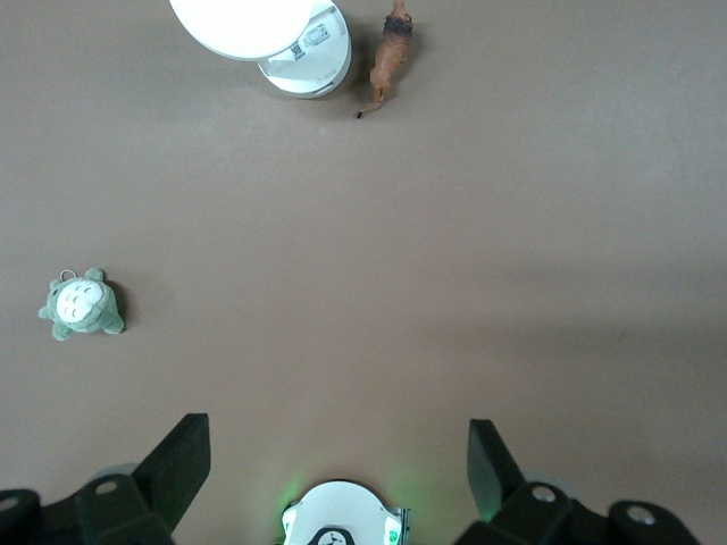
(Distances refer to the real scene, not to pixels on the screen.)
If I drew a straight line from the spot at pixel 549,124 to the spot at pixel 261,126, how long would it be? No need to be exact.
37 centimeters

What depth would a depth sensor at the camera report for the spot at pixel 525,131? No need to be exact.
56 centimeters

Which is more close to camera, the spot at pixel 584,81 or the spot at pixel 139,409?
The spot at pixel 584,81

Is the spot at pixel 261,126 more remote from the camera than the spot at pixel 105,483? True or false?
True

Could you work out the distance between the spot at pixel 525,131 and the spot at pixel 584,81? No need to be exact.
9 centimeters

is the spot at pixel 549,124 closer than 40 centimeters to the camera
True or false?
False

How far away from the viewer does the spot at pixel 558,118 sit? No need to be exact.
56 centimeters

